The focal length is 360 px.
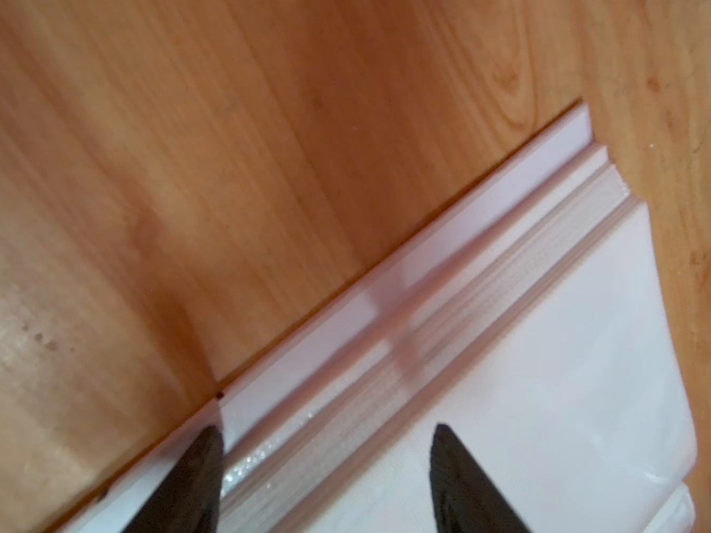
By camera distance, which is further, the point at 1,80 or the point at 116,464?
the point at 116,464

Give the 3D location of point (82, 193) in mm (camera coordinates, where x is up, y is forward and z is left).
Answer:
(15, 71, 59)

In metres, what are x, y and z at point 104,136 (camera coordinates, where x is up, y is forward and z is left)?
(0.026, 0.070, 0.054)

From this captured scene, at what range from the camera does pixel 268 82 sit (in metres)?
0.083

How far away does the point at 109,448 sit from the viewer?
0.285 feet

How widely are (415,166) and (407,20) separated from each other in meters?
0.037

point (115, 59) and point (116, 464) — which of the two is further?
point (116, 464)

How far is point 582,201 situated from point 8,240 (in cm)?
17.6

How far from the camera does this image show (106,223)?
7.4cm

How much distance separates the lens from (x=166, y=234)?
0.081 metres

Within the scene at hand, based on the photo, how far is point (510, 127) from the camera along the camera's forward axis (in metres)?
0.122

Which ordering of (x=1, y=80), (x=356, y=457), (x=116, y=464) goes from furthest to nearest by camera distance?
1. (x=356, y=457)
2. (x=116, y=464)
3. (x=1, y=80)

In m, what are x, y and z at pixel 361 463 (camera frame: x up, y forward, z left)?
(-0.059, 0.120, -0.001)

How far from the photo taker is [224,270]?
8.9cm

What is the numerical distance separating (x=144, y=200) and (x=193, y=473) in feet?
0.188

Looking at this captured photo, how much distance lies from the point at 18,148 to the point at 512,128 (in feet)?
0.444

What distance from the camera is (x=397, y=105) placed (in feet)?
0.331

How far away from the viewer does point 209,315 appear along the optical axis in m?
0.090

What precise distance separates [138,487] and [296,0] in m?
0.122

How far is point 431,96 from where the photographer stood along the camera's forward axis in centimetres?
10.5

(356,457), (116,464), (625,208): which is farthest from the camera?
(625,208)

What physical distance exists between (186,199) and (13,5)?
0.045 metres

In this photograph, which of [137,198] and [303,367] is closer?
[137,198]
